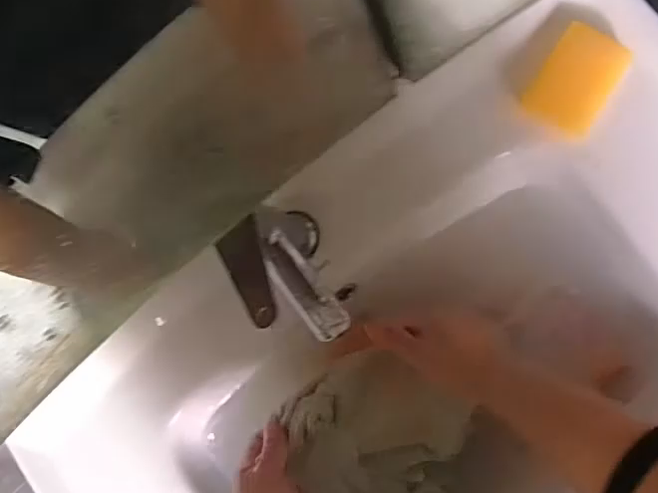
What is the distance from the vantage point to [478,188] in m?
0.563

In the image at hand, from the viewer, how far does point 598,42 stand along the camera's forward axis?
1.698 feet

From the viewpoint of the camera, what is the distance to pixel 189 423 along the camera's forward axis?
59.0 cm

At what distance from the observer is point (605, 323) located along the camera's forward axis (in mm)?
530

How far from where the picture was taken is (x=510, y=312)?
567mm

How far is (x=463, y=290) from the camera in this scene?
583 mm

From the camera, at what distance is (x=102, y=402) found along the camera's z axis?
58.3 centimetres

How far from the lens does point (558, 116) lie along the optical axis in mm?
533
